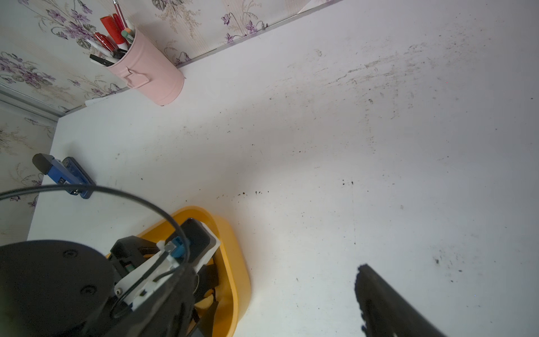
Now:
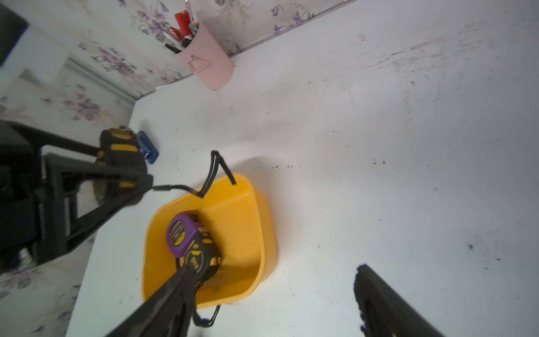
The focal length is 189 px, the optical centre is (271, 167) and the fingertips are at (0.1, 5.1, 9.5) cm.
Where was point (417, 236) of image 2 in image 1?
[390, 256]
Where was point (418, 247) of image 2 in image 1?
[392, 267]
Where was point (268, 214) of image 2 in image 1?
[238, 250]
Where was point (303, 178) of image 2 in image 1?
[273, 204]
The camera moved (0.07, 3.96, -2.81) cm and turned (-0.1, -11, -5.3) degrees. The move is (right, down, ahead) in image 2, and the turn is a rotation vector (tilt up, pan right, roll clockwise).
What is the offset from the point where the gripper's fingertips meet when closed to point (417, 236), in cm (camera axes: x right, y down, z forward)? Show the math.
Match in image 1: (390, 256)
Lens distortion: small
Without the rotation = (390, 256) rotated by (0.1, 11, 5.3) degrees = (437, 283)
Disparity in y = 283 - 236 = 47 px
Pixels from centre = 283 - 167 = 116 px
Depth = (focal length * move down - pixels from centre * move ahead) / disparity = (189 * 3.96 - 116 * (-2.81)) / 47 = (748.44 - (-325.96)) / 47 = 1074.4 / 47 = 22.9 cm
Right of the camera ~ 17.7 cm
Down from the camera ~ 7.7 cm
Offset = (right, down, depth) - fingertips = (17.7, 7.7, 22.9) - (0.1, 5.1, 9.5) = (17.6, 2.6, 13.4) cm
Between the fingers? no
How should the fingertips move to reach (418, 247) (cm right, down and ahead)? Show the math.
Match in image 1: (392, 267)
Lens distortion: small
Without the rotation = (392, 267) rotated by (0.1, 11, 5.3) degrees = (439, 296)
Disparity in y = 296 - 247 = 49 px
Pixels from centre = 296 - 167 = 129 px
Depth = (focal length * move down - pixels from centre * move ahead) / disparity = (189 * 3.96 - 129 * (-2.81)) / 49 = (748.44 - (-362.49)) / 49 = 1110.93 / 49 = 22.7 cm
Right of the camera ~ 17.7 cm
Down from the camera ~ 9.0 cm
Offset = (right, down, depth) - fingertips = (17.7, 9.0, 22.7) - (0.1, 5.1, 9.5) = (17.6, 3.9, 13.2) cm
Between the fingers? no
